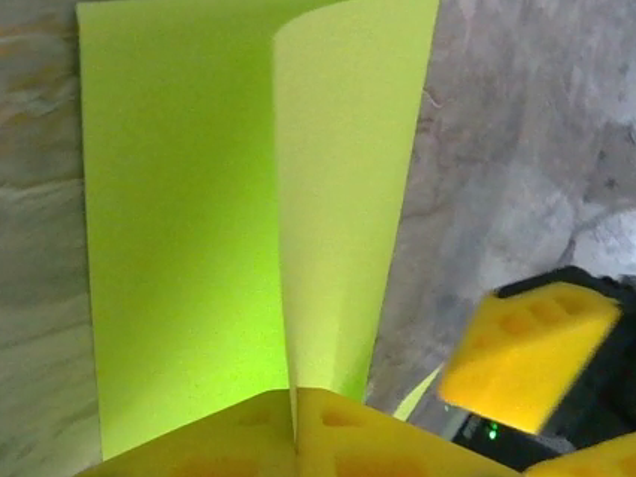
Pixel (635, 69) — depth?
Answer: Maybe 0.58 m.
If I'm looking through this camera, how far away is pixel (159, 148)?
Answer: Maybe 0.08 m.
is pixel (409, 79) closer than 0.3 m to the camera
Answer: Yes
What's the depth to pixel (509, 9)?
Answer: Looks like 0.19 m.
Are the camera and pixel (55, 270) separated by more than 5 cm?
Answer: Yes
